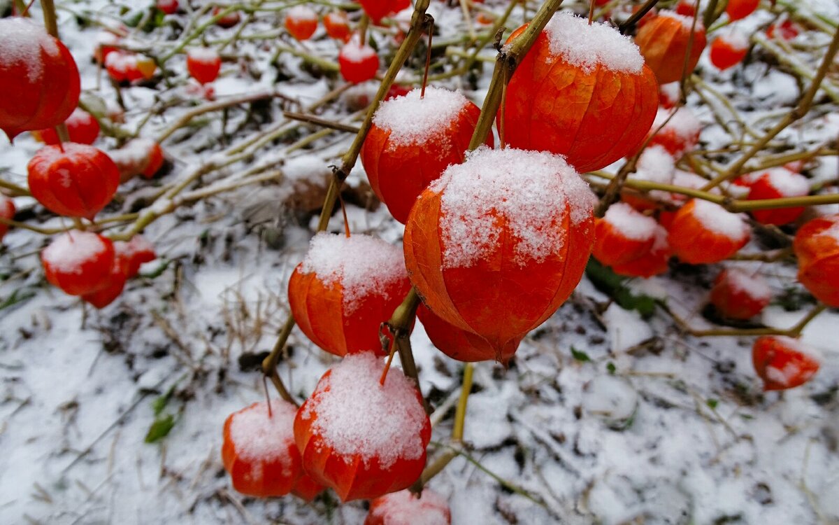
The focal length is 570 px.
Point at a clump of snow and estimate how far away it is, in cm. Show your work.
Pixel: (507, 204)
Opposite edges: (440, 218), (590, 190)
Apparent size = √((590 - 440)² + (218 - 190)²) = 153 px
Physical size ≈ 3.5 cm
Depth = focal length × physical size / apparent size = 570 × 3.5 / 153 = 13.0 cm
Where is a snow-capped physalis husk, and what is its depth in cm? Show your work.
Pixel: (499, 243)
Opposite edges: (444, 318), (561, 157)
Apparent size = √((561 - 444)² + (318 - 157)²) = 199 px
Physical size ≈ 4.7 cm
Depth = focal length × physical size / apparent size = 570 × 4.7 / 199 = 13.5 cm
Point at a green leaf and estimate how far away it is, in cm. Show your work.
Pixel: (618, 289)
Opposite edges: (586, 265), (651, 314)
Apparent size = √((651 - 586)² + (314 - 265)²) = 81 px
Physical size ≈ 5.3 cm
Depth = focal length × physical size / apparent size = 570 × 5.3 / 81 = 37.3 cm
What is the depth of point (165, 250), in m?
0.400
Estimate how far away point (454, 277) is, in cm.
13.3
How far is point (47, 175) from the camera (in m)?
0.271
